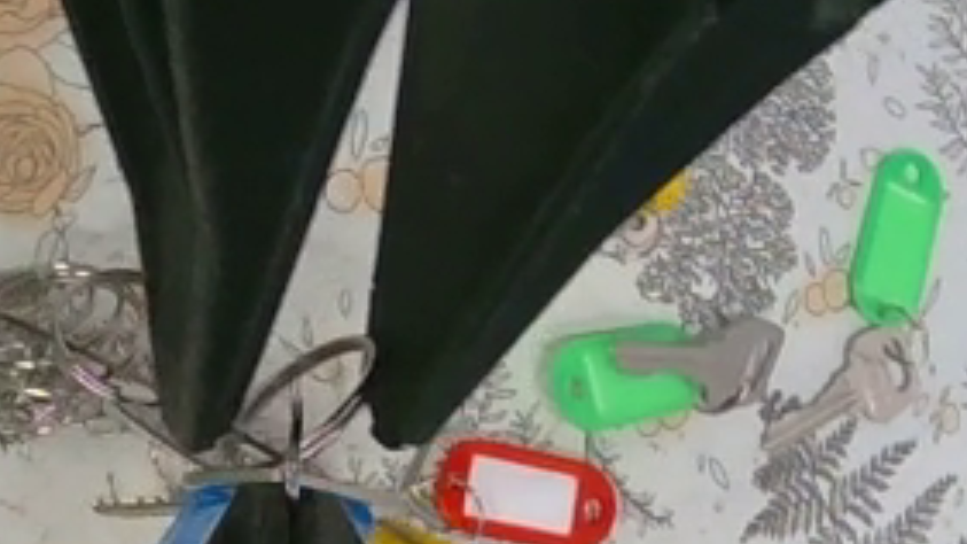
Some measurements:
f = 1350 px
After rotating this photo by 360 degrees, is the green-tagged key at pixel [893, 256] to the right or left of the red tag at pixel [504, 490]?
right
If something were placed exactly halfway between the red tag at pixel [504, 490] and the green-tagged key at pixel [893, 256], would it appear to the left of the red tag at pixel [504, 490]?
no
